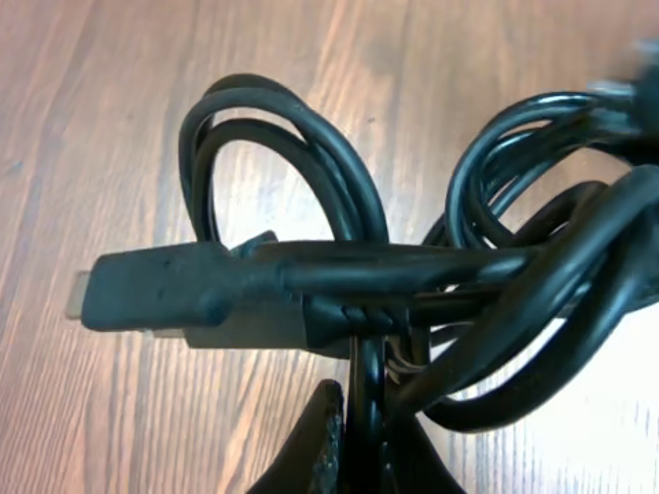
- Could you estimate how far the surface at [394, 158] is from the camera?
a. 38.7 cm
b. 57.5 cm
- a
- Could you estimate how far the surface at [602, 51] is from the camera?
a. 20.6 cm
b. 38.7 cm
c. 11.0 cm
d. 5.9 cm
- b
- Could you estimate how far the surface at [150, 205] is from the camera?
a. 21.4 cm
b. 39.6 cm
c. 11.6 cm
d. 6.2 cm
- b
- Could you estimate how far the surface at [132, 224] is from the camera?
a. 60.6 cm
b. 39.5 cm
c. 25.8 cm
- b
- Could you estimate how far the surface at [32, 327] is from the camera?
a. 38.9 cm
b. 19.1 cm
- a
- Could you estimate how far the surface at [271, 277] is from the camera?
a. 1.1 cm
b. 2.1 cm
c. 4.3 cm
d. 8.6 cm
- d
